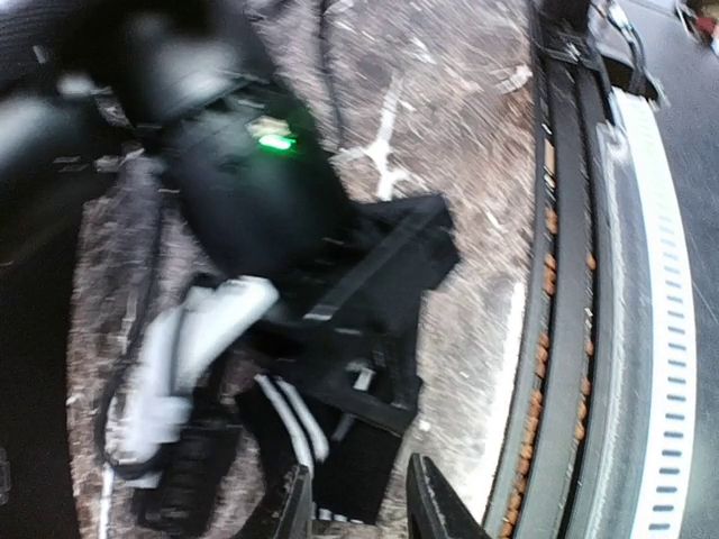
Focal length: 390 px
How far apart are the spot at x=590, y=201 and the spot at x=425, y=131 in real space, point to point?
13.2 cm
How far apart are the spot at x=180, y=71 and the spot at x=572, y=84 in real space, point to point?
35.0 cm
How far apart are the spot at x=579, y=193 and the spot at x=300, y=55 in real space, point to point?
28.6 cm
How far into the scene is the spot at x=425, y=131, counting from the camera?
27.4 cm
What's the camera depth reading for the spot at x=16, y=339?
17.0 cm
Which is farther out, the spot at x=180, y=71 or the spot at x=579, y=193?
The spot at x=579, y=193
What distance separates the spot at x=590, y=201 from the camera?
23.3 cm
